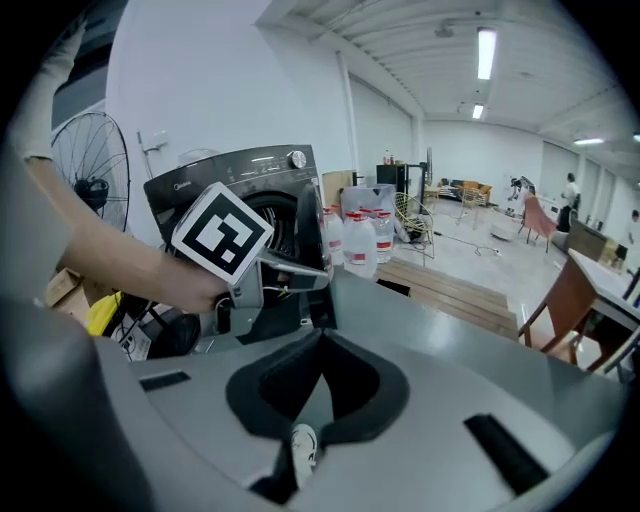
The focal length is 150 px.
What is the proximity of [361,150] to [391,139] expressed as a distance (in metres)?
1.444

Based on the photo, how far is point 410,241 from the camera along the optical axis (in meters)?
1.994

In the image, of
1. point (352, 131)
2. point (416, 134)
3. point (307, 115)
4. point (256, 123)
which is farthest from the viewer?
point (416, 134)

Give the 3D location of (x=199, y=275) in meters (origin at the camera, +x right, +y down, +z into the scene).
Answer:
(-0.110, 0.019, 0.111)

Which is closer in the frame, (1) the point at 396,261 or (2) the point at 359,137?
(1) the point at 396,261

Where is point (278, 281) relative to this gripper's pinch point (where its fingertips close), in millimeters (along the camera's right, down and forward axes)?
(-43, -23, 54)

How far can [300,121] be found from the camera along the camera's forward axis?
1180mm

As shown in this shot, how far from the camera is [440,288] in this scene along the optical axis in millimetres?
1035

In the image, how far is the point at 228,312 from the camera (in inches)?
5.41

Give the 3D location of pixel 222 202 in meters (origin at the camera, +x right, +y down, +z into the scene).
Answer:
(-0.079, -0.040, 0.102)

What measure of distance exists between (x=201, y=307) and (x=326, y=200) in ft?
5.652

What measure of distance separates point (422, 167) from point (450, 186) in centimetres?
314.8

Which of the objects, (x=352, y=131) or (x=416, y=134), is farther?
(x=416, y=134)

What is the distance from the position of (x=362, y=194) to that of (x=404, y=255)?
91.1 centimetres

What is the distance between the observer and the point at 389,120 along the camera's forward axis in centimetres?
251.8

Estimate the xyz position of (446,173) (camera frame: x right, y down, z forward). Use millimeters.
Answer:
(4118, -2706, 3865)

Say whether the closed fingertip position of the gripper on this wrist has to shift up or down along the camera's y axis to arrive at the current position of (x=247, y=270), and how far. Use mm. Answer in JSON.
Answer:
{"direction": "up", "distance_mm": 39}

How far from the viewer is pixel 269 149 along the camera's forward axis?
429 mm

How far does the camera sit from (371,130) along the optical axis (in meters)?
2.179

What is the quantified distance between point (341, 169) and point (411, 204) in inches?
63.61

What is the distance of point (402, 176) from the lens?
2185 millimetres

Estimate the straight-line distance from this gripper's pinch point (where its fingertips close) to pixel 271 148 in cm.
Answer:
55.0

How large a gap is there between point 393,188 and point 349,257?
118.3 cm

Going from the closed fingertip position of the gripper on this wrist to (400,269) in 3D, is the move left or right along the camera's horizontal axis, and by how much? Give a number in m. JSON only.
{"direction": "right", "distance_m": 0.730}

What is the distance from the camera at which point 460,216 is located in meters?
2.748

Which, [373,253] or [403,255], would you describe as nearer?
[373,253]

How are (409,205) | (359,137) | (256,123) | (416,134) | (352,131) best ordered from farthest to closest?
(416,134) > (409,205) > (359,137) > (352,131) > (256,123)
